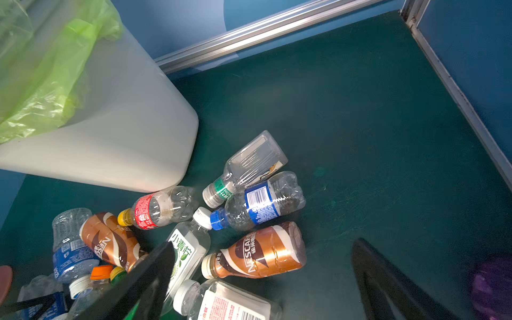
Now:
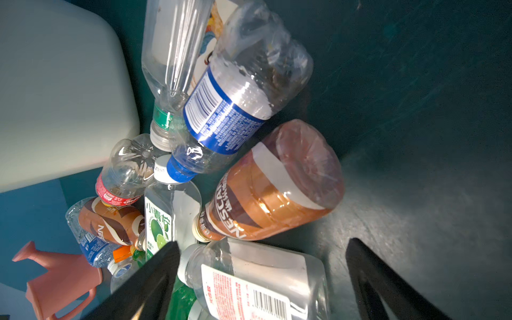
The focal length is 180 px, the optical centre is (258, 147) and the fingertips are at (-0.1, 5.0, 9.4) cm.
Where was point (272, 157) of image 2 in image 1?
[285, 233]
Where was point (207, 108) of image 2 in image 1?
[260, 200]
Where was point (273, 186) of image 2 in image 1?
[284, 246]
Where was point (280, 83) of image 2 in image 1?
[293, 206]
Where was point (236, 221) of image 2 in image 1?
[255, 260]
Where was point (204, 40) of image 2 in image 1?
[265, 171]
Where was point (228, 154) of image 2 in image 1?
[255, 224]
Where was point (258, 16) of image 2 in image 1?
[293, 178]
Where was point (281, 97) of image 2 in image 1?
[291, 210]
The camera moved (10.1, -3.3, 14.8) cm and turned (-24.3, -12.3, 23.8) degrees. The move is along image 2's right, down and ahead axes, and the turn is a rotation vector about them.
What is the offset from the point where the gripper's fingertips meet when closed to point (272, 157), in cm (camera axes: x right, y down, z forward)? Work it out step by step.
Same point in image 1: (285, 233)
Lens distortion: small
Without the rotation = (285, 233) rotated by (24.3, 12.3, -23.8) degrees = (339, 130)
Disparity in x = 339 − 272 = 67 px
Pixels from centre = 339 − 258 = 81 px
Depth = (focal length × move right − pixels from centre × move ahead) ÷ disparity = (180 × 10.1 − 81 × 14.8) ÷ 67 = (1818 − 1198.8) ÷ 67 = 619.2 ÷ 67 = 9.2 cm
Right of the camera = (x − centre x) × depth ÷ focal length = (272 − 258) × 9.2 ÷ 180 = 0.7 cm
Down from the camera = (y − centre y) × depth ÷ focal length = (157 − 147) × 9.2 ÷ 180 = 0.5 cm
From the fingertips = (right, down, depth) − fingertips = (0.7, 0.5, 9.2) − (-0.1, 5.0, 9.4) = (0.8, -4.5, -0.2) cm
Between the fingers? no
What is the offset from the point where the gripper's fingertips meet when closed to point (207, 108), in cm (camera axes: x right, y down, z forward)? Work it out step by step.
Same point in image 1: (260, 200)
Lens distortion: small
Without the rotation = (260, 200) rotated by (24.3, 12.3, -23.8) degrees = (304, 111)
Disparity in x = 304 − 207 = 97 px
Pixels from centre = 304 − 258 = 46 px
Depth = (focal length × move right − pixels from centre × move ahead) ÷ disparity = (180 × 10.1 − 46 × 14.8) ÷ 97 = (1818 − 680.8) ÷ 97 = 1137.2 ÷ 97 = 11.7 cm
Right of the camera ≈ -3.4 cm
Down from the camera ≈ -2.3 cm
From the fingertips = (right, down, depth) − fingertips = (-3.4, -2.3, 11.7) − (-0.1, 5.0, 9.4) = (-3.3, -7.3, 2.3) cm
Between the fingers? no
